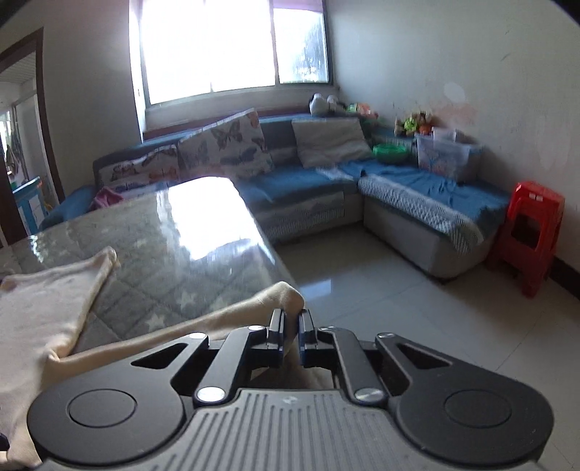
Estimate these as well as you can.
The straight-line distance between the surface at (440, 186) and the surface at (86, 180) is 8 ft.
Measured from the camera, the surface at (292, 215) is 5 ft away.
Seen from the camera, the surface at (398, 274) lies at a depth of 4 ft.
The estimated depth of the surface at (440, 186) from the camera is 4 ft.
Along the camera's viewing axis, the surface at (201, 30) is 6 ft out.
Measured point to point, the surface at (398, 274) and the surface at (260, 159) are 4 ft apart.
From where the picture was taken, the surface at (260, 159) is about 6 ft away.
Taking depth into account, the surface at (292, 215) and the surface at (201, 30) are 7 ft apart.
